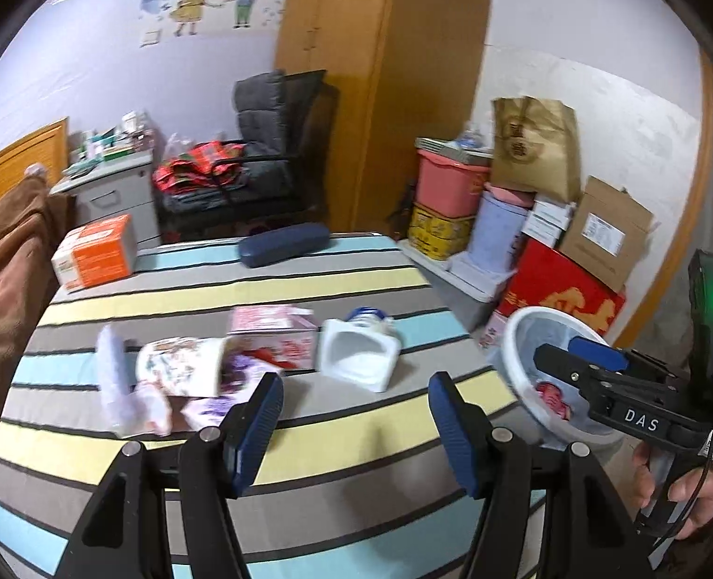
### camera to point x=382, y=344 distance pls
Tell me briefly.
The distance from the camera to point x=382, y=344 is 22.1 cm.

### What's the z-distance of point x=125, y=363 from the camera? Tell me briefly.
From where the picture was taken, point x=125, y=363 is about 21.2 cm away.

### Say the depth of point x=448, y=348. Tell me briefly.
The range from the camera to point x=448, y=348 is 30.2 cm.

